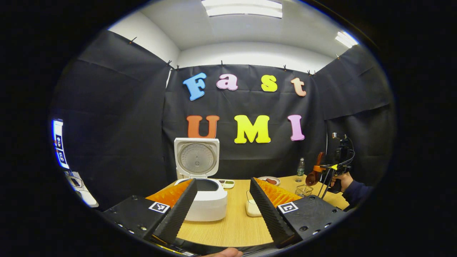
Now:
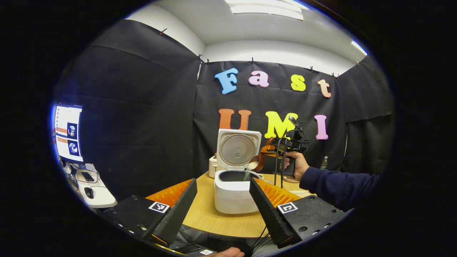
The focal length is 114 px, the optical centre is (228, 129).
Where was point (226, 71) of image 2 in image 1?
[194, 76]
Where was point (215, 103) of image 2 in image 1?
[183, 110]
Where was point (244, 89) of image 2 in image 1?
[212, 94]
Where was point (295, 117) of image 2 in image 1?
[267, 119]
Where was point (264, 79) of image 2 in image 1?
[233, 82]
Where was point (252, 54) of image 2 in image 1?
[223, 57]
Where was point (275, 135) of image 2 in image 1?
[245, 140]
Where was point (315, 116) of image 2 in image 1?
[288, 117]
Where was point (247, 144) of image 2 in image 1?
[206, 152]
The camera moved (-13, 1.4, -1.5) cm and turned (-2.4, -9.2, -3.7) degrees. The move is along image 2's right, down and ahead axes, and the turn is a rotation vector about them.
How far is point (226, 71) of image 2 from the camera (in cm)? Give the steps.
In image 1: (194, 76)
Lens distortion: too large to triangulate
Depth: about 113.6 cm
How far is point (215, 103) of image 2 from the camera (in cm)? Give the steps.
In image 1: (183, 110)
Lens distortion: too large to triangulate
Depth: about 113.9 cm
